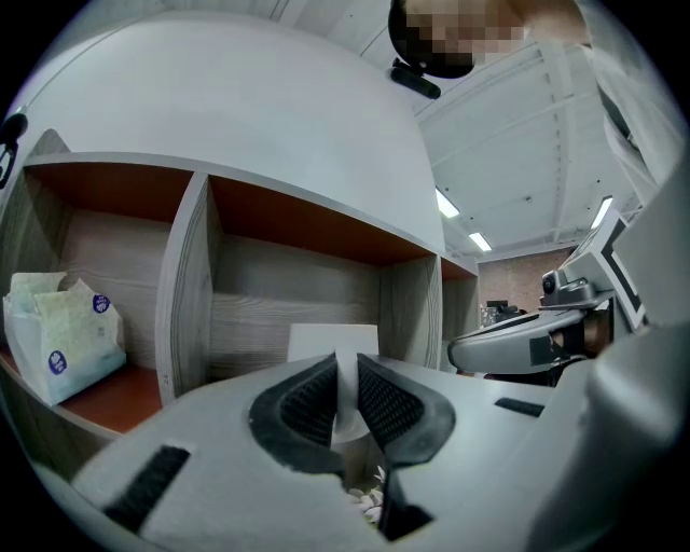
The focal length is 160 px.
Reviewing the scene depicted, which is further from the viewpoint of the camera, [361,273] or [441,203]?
[441,203]

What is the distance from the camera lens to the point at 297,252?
254 mm

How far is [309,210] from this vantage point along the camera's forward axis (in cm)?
14.4

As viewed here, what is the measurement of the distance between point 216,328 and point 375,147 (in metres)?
0.585

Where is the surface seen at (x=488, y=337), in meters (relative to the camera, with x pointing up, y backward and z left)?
(-0.047, -0.092, -0.105)

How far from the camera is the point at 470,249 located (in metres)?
3.915

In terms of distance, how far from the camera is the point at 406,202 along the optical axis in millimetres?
457

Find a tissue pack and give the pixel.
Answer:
(60,330)

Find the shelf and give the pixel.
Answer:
(184, 281)

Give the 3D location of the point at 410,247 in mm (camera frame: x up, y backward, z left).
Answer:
(39, -222, -92)

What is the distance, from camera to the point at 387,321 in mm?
309

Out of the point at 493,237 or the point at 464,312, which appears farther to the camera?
the point at 493,237

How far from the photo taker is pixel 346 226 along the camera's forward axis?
17.5 centimetres

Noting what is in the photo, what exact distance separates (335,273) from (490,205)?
3.344 meters

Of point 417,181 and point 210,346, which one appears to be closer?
point 210,346

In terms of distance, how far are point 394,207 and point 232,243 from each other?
387 millimetres

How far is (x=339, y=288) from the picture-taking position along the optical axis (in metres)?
0.289

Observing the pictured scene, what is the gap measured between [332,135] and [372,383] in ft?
1.590

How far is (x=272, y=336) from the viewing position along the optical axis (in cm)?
21.8
